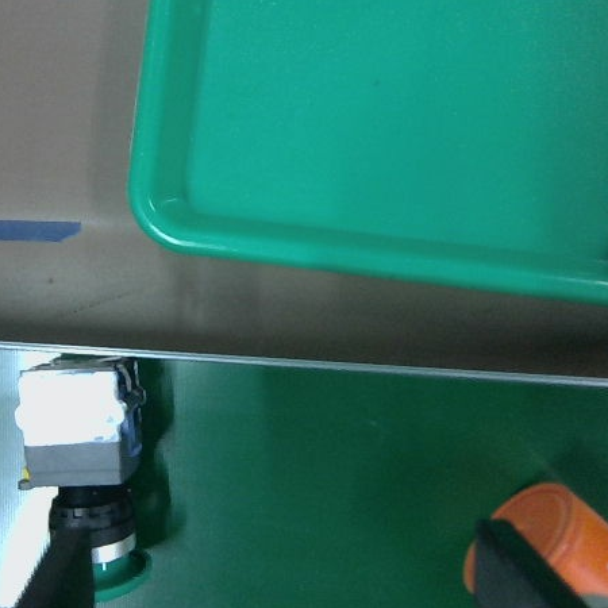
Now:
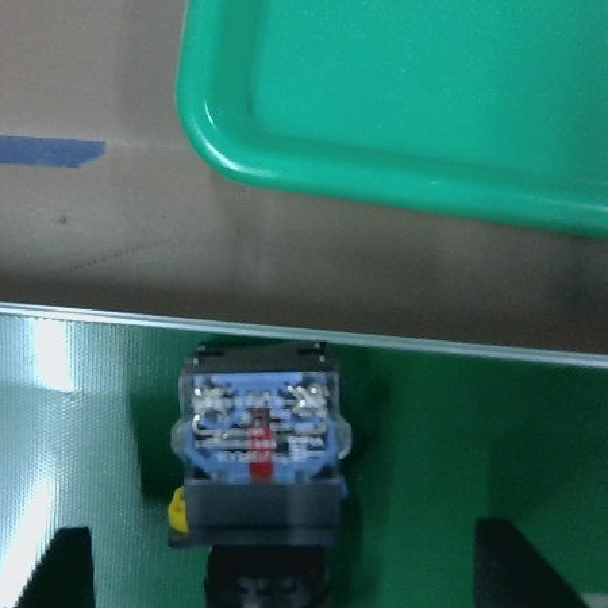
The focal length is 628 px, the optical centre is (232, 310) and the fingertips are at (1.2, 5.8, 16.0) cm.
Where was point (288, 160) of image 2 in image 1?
[209, 234]
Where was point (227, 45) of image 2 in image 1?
[164, 154]
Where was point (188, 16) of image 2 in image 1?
[135, 137]
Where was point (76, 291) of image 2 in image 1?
[61, 332]
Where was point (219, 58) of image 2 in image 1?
[158, 164]
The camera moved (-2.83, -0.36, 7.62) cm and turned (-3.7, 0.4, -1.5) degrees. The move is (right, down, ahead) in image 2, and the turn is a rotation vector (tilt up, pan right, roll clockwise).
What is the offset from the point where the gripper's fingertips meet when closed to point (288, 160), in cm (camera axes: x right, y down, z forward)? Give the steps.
In image 1: (209, 234)
Lens distortion: small
Corrected for the turn = (209, 234) rotated by (3.7, -0.4, 1.5) degrees = (207, 192)
Shift in x = 207 − 288 = -81 px
Pixels from centre = 207 − 232 = -25 px
Depth = (focal length × move right − pixels from centre × move ahead) ÷ shift = (628 × (-2.83) − (-25) × 7.62) ÷ (-81) = (-1777.24 − (-190.5)) ÷ (-81) = -1586.74 ÷ (-81) = 19.6 cm
Right of the camera = (x − centre x) × depth ÷ focal length = (288 − 232) × 19.6 ÷ 628 = 1.7 cm
Down from the camera = (y − centre y) × depth ÷ focal length = (160 − 310) × 19.6 ÷ 628 = -4.7 cm
From the fingertips = (right, down, depth) − fingertips = (1.7, -4.7, 19.6) − (1.2, 5.8, 16.0) = (0.5, -10.5, 3.6) cm
Between the fingers? no
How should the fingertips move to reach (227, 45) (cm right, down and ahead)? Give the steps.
In image 1: (164, 154)
Lens distortion: small
Corrected for the turn = (164, 154) rotated by (3.7, -0.4, 1.5) degrees = (163, 108)
Shift in x = 163 − 227 = -64 px
Pixels from centre = 163 − 232 = -69 px
Depth = (focal length × move right − pixels from centre × move ahead) ÷ shift = (628 × (-2.83) − (-69) × 7.62) ÷ (-64) = (-1777.24 − (-525.78)) ÷ (-64) = -1251.46 ÷ (-64) = 19.6 cm
Right of the camera = (x − centre x) × depth ÷ focal length = (227 − 232) × 19.6 ÷ 628 = -0.2 cm
Down from the camera = (y − centre y) × depth ÷ focal length = (45 − 310) × 19.6 ÷ 628 = -8.3 cm
From the fingertips = (right, down, depth) − fingertips = (-0.2, -8.3, 19.6) − (1.2, 5.8, 16.0) = (-1.4, -14.1, 3.6) cm
Between the fingers? no
